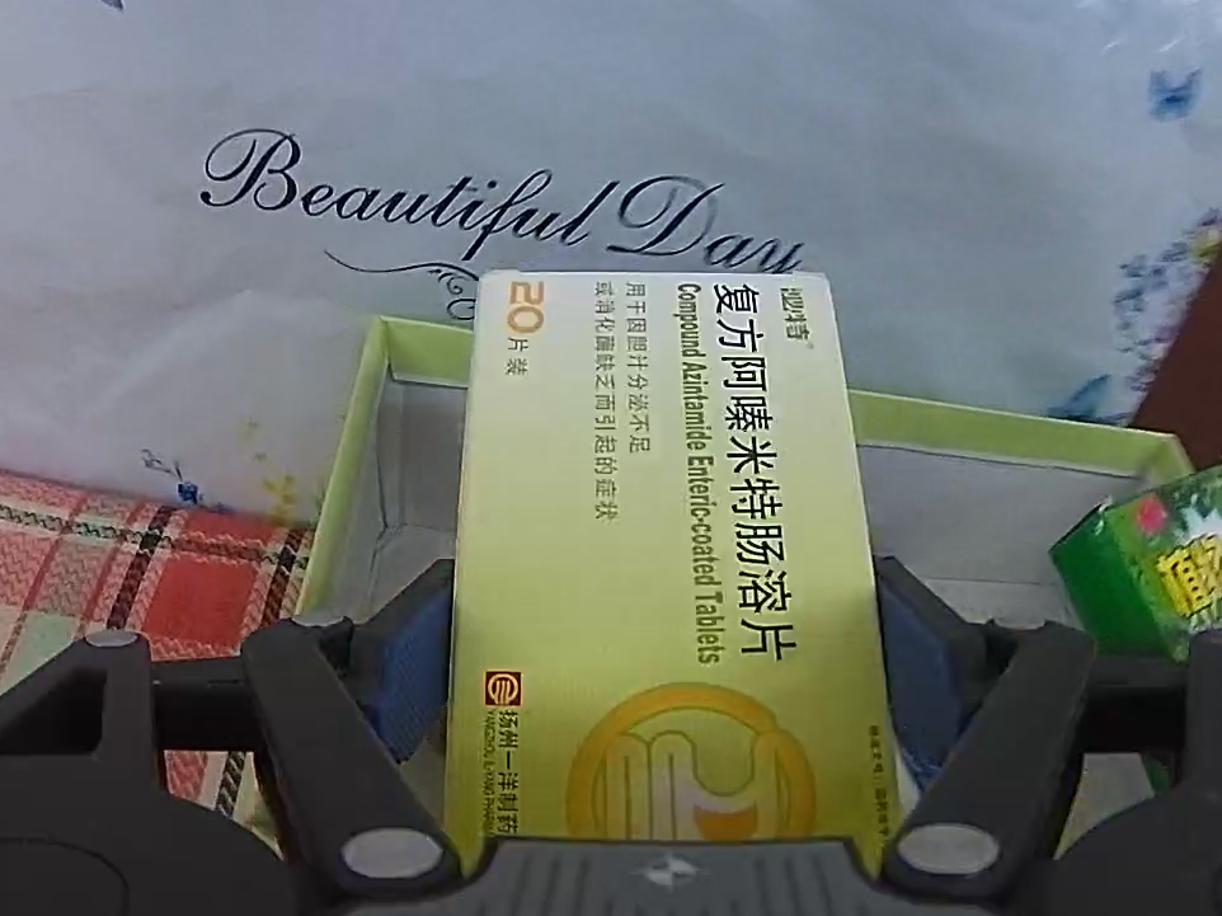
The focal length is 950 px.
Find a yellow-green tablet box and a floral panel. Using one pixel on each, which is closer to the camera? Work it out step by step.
Yellow-green tablet box: pixel (663, 569), depth ≈ 13.3 cm
Floral panel: pixel (492, 60), depth ≈ 23.2 cm
Compare the depths: 13.3 < 23.2
Closer to the camera: yellow-green tablet box
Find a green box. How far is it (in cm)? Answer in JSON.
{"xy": [1203, 579], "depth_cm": 16.9}
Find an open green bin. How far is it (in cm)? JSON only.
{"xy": [377, 404], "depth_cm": 25.8}
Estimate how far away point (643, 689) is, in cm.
12.4
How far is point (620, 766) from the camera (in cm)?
11.8
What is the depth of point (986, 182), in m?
0.27
